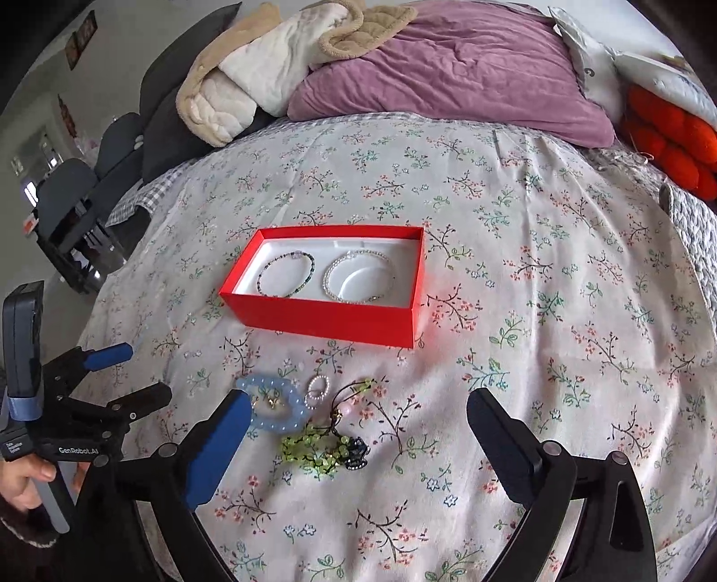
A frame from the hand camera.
How much distance separates the camera from the surface at (159,232)?
Answer:
0.489m
How far is the surface at (144,247) from me, looking through this camera?
Answer:
0.480m
Is the surface at (263,520) more than 0.4m from where the picture was taken?
Answer:
no
